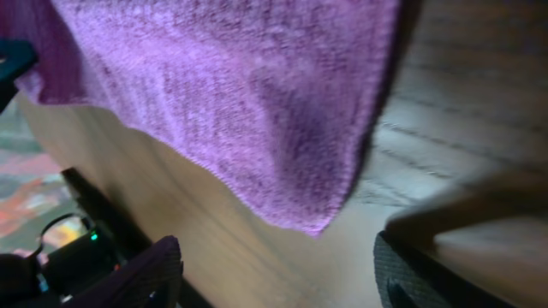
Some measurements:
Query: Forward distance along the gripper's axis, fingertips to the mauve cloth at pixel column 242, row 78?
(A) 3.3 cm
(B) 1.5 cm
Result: A
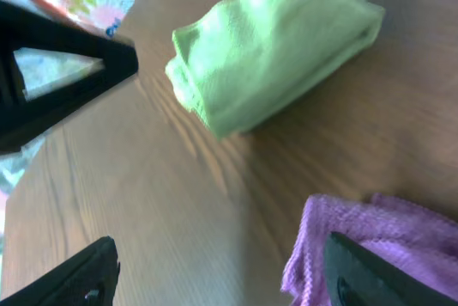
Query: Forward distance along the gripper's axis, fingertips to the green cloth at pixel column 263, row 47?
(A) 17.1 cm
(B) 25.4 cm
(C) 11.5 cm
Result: A
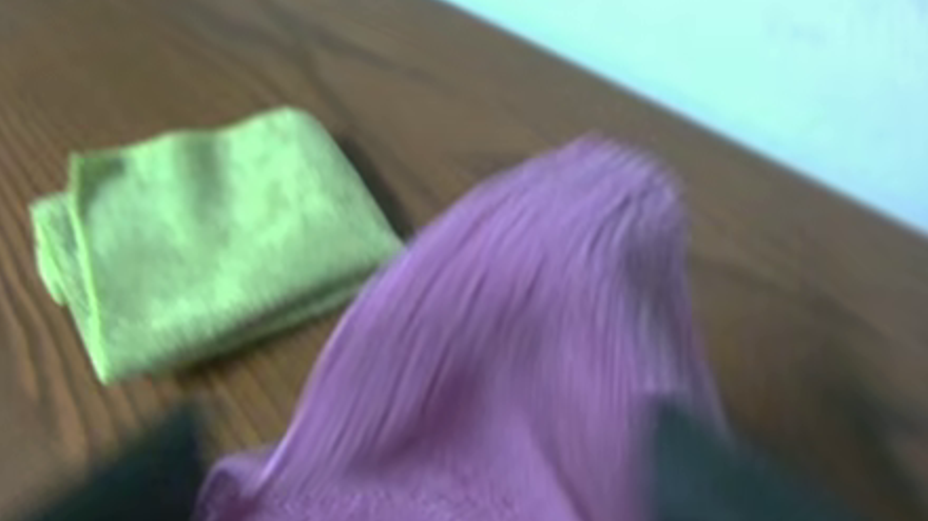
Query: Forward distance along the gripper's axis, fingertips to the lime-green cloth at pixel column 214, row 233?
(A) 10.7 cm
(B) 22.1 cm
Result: B
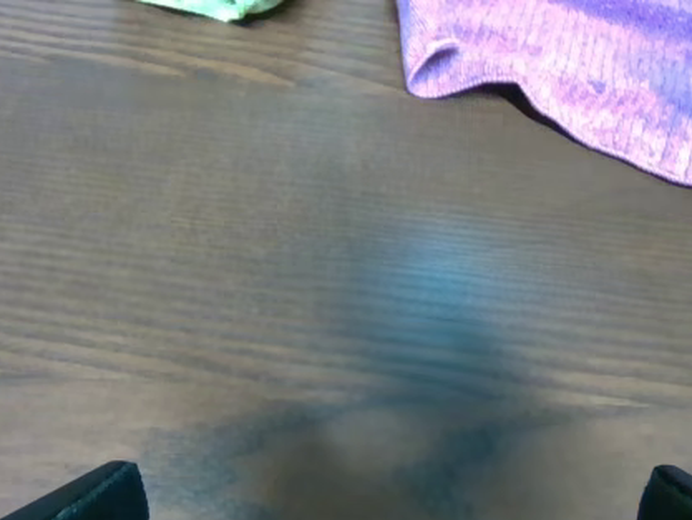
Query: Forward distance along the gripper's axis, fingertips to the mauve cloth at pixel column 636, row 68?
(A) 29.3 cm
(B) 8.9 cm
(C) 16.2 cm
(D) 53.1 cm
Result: A
